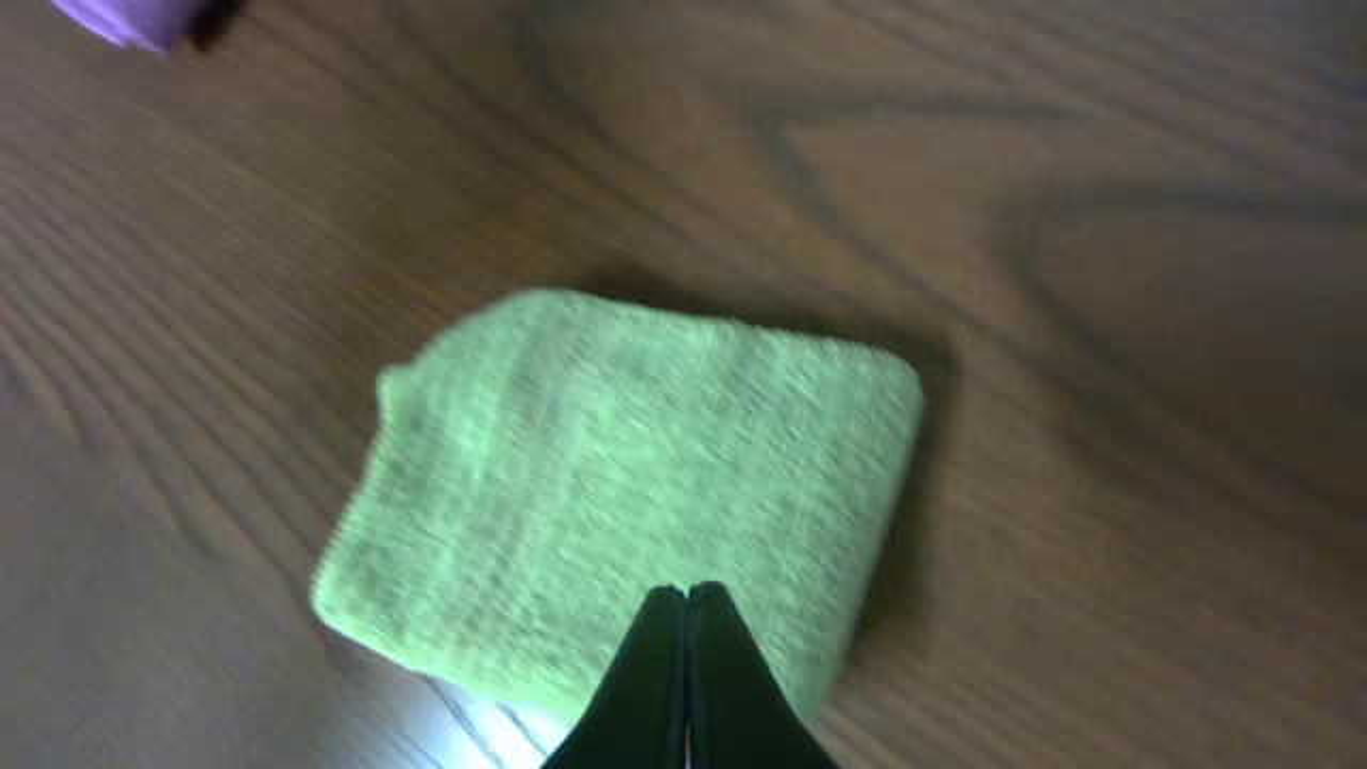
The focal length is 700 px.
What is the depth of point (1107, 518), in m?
0.197
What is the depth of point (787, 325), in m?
0.230
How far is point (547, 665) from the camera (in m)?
0.189
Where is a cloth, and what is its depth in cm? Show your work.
Pixel: (624, 449)
Endpoints: (375, 442), (871, 572)
Apparent size = √((871 - 375)² + (572 - 442)²) = 513 px
Real size ≈ 15.1 cm
Distance from the camera = focal length × real size / apparent size = 700 × 15.1 / 513 = 20.6 cm
